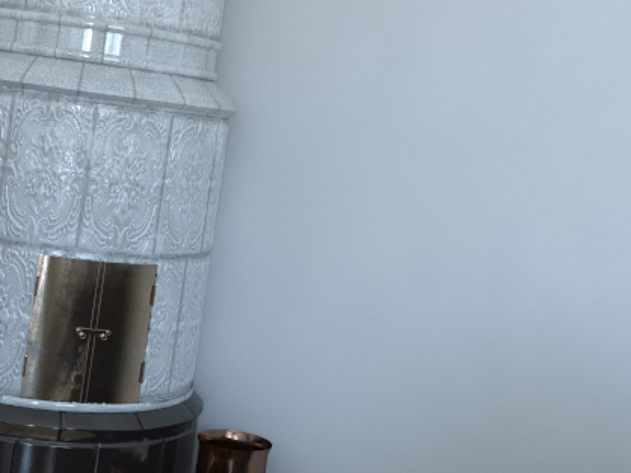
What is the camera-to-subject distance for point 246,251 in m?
3.30

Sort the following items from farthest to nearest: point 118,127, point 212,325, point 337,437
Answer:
point 212,325
point 337,437
point 118,127

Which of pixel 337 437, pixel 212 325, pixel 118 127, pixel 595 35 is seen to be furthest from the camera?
pixel 212 325

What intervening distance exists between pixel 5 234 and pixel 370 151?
838mm

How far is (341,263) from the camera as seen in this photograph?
10.2 feet

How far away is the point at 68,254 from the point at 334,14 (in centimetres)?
84

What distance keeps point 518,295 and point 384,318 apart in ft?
1.16

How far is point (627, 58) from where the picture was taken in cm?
264

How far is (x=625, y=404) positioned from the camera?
8.67ft

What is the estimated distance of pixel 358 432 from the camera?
3.06 meters

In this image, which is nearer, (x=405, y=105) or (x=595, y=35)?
(x=595, y=35)

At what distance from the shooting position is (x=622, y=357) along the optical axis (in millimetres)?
2646

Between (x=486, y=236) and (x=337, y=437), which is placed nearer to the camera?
(x=486, y=236)

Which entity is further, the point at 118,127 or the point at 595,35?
the point at 118,127

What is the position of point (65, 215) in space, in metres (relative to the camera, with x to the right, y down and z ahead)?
(-0.54, -0.05, 2.89)

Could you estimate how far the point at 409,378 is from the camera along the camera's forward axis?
2.97 m

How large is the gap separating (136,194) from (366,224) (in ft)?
1.73

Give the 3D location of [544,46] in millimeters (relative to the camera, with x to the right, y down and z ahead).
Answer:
(476, -396, 2759)

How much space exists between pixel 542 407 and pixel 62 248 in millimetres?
1059

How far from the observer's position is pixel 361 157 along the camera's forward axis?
3071 mm

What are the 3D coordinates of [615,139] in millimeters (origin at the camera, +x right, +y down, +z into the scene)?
(593, -193, 2657)

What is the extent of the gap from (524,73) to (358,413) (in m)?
0.85

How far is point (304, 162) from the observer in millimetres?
3183
